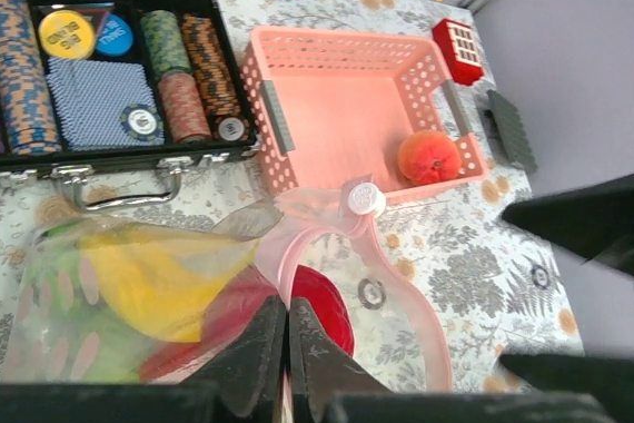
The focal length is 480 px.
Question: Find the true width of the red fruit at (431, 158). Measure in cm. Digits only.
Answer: 7.6

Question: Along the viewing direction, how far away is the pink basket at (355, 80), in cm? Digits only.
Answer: 67.6

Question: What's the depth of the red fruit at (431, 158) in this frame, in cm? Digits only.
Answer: 61.3

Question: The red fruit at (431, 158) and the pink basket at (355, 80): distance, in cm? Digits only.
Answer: 16.3

